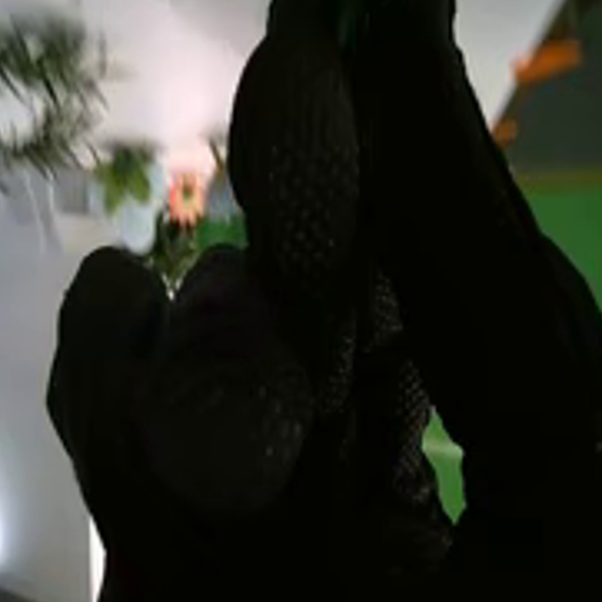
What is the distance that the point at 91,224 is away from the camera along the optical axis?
8.367 ft

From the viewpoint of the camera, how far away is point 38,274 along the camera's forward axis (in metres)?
2.671

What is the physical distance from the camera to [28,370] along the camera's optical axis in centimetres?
273.9

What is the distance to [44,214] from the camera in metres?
2.630

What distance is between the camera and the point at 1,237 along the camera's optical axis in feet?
8.897

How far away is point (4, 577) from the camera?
114.54 inches

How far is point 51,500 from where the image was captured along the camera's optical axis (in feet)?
9.112

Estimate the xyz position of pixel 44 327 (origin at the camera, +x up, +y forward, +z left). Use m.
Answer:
(-0.113, 2.688, 1.920)

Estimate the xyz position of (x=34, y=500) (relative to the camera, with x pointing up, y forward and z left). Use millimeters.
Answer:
(-883, 2807, 2092)

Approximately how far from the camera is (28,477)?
2804 mm

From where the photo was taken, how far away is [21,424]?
109.49 inches
